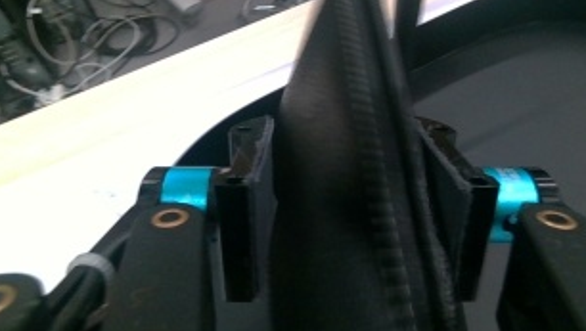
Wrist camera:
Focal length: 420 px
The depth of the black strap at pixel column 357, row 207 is 0.09 m.
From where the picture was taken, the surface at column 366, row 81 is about 0.10 m away.
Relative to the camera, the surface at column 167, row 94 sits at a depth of 0.25 m.
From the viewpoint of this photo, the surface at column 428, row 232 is 0.09 m away.
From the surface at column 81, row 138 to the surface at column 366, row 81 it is 0.20 m.
